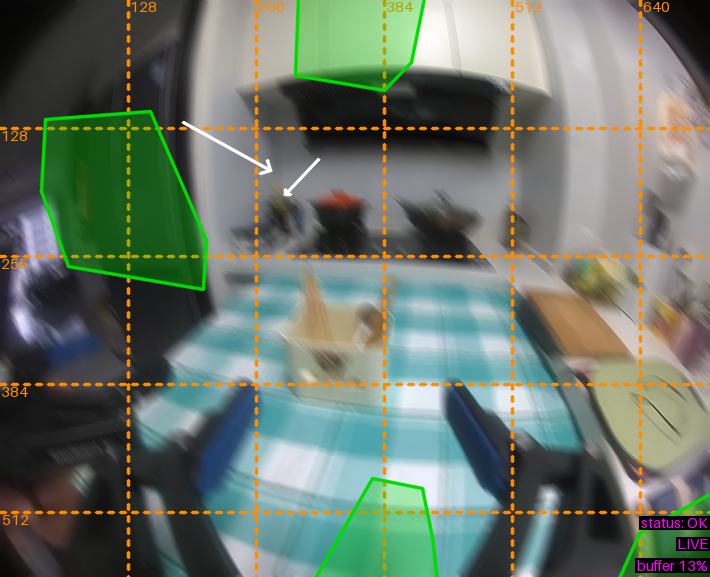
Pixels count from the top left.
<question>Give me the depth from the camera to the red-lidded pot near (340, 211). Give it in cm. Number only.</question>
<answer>102</answer>
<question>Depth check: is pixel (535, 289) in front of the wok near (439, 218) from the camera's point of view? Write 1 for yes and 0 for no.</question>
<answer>1</answer>
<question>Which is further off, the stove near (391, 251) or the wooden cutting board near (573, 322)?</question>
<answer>stove</answer>
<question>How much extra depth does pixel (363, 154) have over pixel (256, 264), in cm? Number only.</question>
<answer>27</answer>
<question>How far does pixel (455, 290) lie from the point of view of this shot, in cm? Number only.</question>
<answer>81</answer>
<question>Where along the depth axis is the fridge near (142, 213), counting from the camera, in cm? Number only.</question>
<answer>87</answer>
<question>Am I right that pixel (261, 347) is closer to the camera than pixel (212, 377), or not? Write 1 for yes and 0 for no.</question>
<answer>0</answer>
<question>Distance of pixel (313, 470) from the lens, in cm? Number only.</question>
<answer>32</answer>
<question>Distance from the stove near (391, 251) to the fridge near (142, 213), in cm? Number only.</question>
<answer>107</answer>
